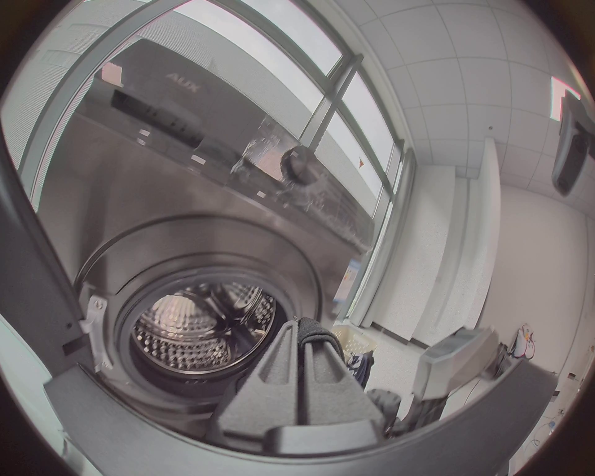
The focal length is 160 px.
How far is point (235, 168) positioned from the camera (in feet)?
0.556

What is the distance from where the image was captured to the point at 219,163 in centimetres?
15.9

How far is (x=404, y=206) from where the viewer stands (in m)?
2.092

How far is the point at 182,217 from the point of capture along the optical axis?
15.4 centimetres

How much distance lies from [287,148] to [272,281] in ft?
0.654

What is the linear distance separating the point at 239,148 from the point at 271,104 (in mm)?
1117

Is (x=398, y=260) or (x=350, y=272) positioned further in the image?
(x=398, y=260)

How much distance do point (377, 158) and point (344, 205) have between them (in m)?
1.904

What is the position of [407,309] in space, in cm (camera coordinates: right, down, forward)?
(150.3, 98.2, 182.1)

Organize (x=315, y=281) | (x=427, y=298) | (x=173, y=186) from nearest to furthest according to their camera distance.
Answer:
(x=173, y=186) → (x=315, y=281) → (x=427, y=298)

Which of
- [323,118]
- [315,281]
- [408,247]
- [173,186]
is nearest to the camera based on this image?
[173,186]

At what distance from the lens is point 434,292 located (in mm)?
1765

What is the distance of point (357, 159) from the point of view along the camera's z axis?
155.9 centimetres

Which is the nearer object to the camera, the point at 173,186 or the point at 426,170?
the point at 173,186

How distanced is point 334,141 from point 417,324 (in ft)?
7.966

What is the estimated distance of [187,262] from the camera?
0.171m

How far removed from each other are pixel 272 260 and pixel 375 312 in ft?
7.852

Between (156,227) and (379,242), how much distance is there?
2318 mm

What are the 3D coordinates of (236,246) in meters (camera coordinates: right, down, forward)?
(-0.080, 0.012, 0.207)

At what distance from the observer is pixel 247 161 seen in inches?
6.81

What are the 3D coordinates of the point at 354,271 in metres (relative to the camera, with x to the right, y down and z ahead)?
(0.148, 0.088, 0.398)

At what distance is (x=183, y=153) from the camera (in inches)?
5.29
